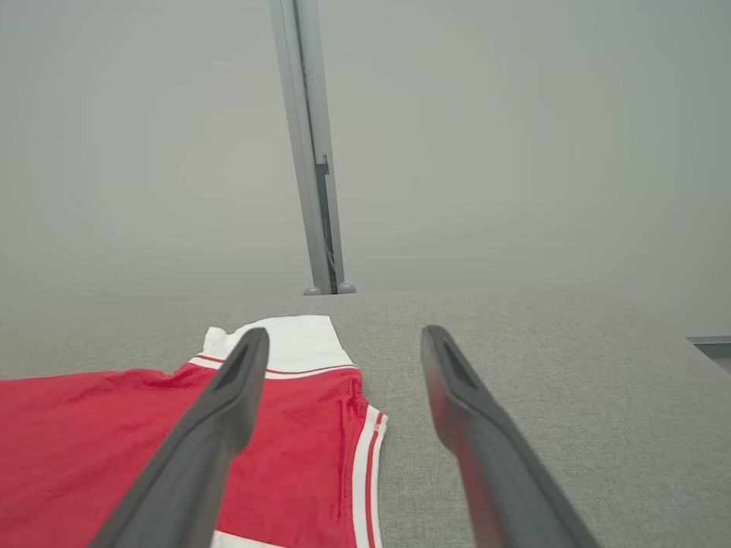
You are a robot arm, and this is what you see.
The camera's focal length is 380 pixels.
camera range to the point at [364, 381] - 329 millimeters
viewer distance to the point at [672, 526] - 214 millimeters
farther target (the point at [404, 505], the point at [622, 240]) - The point at [622, 240]
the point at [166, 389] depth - 322 millimeters
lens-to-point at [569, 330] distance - 397 millimeters
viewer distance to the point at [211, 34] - 616 millimeters
